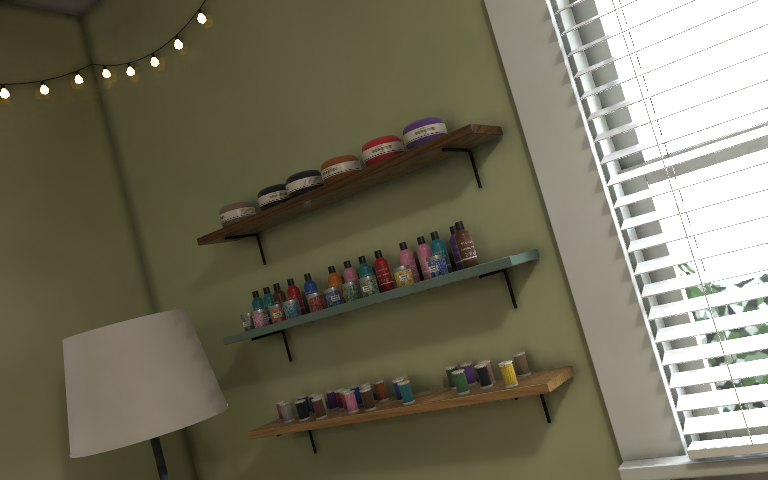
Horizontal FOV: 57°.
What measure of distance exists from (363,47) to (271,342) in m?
0.824

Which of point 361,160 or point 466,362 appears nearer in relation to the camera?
point 466,362

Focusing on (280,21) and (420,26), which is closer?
(420,26)

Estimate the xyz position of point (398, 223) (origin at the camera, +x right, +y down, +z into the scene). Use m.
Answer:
(0.034, -0.039, 1.666)

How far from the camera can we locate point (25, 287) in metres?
1.900

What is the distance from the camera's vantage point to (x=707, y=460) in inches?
50.03

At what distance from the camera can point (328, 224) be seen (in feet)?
5.855

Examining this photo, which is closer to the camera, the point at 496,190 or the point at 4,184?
the point at 496,190

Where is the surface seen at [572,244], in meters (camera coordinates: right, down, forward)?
(0.377, 0.009, 1.410)

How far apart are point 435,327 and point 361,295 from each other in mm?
199

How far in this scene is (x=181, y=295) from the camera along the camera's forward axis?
212.9 centimetres

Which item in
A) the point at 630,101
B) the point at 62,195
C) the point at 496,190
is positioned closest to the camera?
the point at 630,101

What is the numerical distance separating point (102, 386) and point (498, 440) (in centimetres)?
89.8

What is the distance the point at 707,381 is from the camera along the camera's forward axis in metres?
1.240

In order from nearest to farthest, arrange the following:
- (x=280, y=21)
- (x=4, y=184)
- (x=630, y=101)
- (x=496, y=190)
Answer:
(x=630, y=101) → (x=496, y=190) → (x=280, y=21) → (x=4, y=184)

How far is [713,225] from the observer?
122.3cm

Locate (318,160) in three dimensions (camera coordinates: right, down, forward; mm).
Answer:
(-166, -201, 1784)

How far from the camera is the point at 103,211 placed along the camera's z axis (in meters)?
2.152

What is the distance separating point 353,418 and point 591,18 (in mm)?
987

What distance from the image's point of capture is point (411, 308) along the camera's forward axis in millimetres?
1667

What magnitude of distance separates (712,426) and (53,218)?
5.749 feet

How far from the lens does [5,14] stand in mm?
2069

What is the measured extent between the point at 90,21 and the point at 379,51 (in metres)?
1.136
